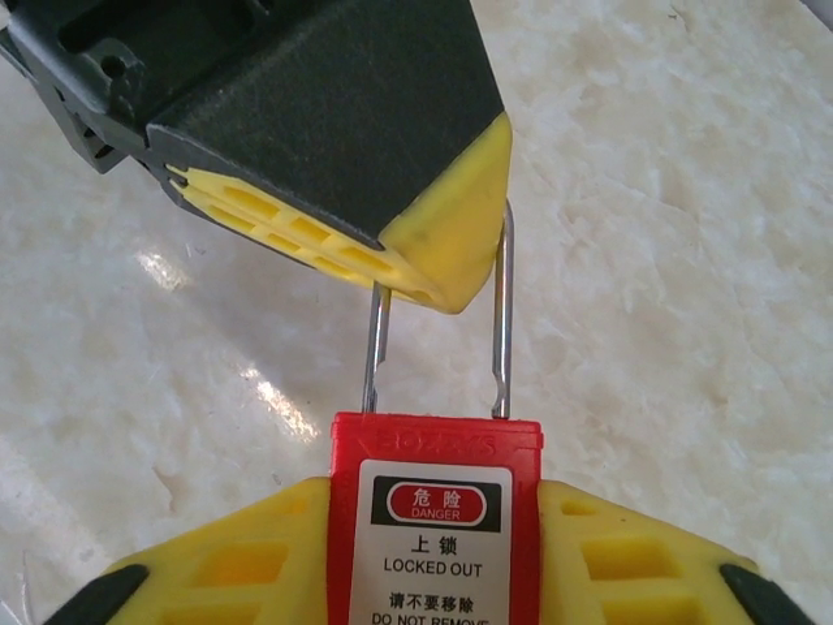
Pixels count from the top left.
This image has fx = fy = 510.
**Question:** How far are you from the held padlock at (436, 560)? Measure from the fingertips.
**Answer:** 0.013 m

